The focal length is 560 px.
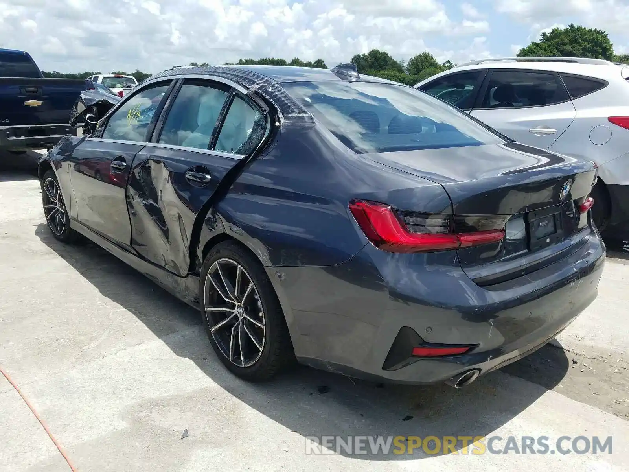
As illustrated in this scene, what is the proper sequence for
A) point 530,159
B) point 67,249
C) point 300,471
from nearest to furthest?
point 300,471 < point 530,159 < point 67,249

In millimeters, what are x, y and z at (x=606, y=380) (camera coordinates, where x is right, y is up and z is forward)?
(1592, -789, 3027)

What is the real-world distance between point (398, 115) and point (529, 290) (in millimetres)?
1223

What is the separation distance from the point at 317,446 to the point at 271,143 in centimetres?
144

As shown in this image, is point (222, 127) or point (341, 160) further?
point (222, 127)

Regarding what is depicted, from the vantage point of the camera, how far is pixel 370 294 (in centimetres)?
222

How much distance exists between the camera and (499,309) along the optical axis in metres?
2.24

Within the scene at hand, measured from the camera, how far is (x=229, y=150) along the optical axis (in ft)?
9.78

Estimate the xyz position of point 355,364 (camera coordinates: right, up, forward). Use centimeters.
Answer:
(17, -55, 238)

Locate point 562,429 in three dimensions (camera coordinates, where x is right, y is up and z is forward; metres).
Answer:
(1.15, -0.90, 2.58)

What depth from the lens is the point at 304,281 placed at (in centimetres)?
244

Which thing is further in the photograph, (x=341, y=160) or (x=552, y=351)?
(x=552, y=351)

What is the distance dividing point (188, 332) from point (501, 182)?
2.16 meters

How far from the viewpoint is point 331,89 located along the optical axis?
122 inches

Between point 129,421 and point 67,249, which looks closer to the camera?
point 129,421

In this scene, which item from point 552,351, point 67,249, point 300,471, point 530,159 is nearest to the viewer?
point 300,471

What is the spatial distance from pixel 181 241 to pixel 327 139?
45.6 inches

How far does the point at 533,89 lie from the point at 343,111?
3.42 m

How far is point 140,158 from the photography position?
3.56 metres

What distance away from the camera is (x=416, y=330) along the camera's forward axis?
2.19 metres

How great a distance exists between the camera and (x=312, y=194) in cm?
245

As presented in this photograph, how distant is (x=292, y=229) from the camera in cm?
248

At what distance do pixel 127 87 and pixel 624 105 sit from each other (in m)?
16.9
